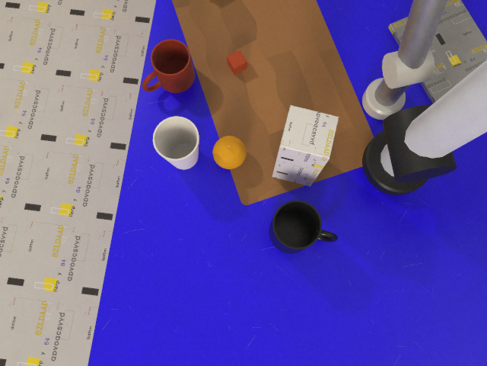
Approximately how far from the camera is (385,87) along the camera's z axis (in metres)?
0.80

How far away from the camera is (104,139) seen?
157.1cm

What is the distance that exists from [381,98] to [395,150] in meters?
0.15

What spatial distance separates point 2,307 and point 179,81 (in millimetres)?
1070

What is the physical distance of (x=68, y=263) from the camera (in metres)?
1.48

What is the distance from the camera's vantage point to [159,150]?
77.2 centimetres

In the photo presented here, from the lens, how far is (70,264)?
1477 mm

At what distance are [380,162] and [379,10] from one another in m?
0.34

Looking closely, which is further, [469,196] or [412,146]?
[469,196]

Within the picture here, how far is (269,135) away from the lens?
2.873 ft

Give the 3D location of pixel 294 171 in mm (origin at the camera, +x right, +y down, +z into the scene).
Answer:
(88, -21, 777)

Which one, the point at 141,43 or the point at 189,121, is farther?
the point at 141,43

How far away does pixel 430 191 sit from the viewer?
85.2cm

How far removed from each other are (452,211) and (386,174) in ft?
0.49

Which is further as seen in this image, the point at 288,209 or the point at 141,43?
the point at 141,43

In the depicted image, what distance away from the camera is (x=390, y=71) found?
0.74 metres

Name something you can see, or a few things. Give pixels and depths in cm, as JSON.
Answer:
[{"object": "mug", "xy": [170, 62], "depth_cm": 90.6}, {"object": "box", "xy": [304, 146], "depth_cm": 66.5}]

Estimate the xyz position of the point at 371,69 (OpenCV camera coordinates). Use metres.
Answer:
(0.261, -0.232, 0.907)
